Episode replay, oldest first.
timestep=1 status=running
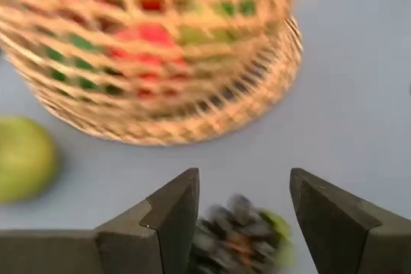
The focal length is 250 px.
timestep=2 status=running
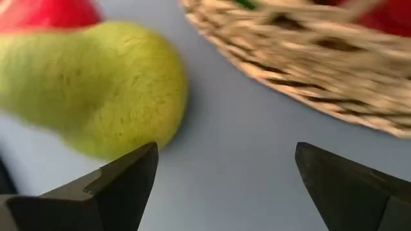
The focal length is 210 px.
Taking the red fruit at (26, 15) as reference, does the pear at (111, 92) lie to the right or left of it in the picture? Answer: right
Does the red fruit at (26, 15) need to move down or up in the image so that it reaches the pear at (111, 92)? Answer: down
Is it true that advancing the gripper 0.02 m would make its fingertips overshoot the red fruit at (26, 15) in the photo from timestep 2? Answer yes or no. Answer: no
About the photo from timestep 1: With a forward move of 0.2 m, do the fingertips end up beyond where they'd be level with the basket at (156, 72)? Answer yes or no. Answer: yes
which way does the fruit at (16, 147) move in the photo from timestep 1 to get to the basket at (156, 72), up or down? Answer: up
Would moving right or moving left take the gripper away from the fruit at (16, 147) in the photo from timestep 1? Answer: right
